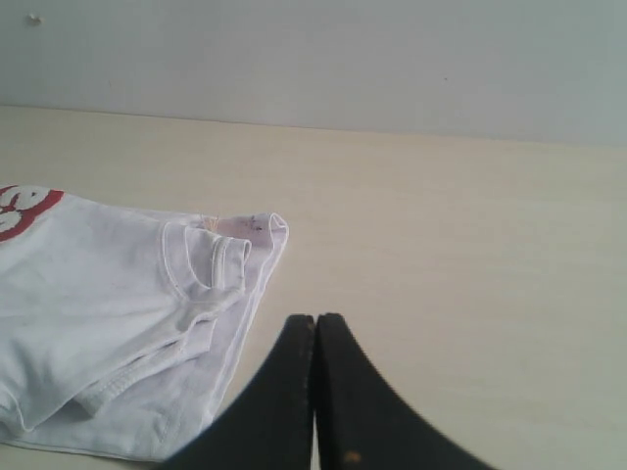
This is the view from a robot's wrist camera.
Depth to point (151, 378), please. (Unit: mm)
323 mm
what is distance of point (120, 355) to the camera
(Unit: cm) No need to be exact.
31 cm
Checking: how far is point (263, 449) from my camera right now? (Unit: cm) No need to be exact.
6 cm
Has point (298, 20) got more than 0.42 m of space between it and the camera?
yep
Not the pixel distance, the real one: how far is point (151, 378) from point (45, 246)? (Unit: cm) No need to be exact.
16 cm
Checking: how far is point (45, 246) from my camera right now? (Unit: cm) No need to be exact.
40 cm
